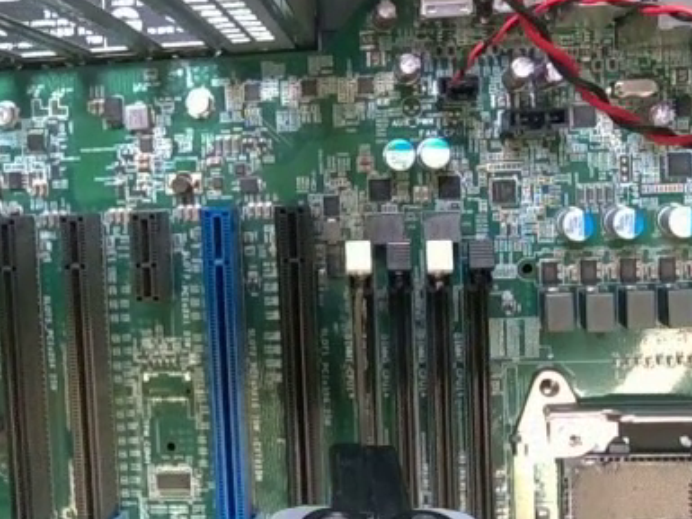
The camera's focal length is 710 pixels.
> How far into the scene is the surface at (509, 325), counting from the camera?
about 19.9 cm
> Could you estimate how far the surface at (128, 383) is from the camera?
about 20.8 cm
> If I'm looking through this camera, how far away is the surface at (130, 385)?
about 20.8 cm
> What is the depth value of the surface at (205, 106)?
about 19.5 cm
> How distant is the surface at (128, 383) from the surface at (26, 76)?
about 9.5 cm
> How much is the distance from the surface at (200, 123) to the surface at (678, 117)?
about 13.0 cm
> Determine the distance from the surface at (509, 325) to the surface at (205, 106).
about 10.4 cm
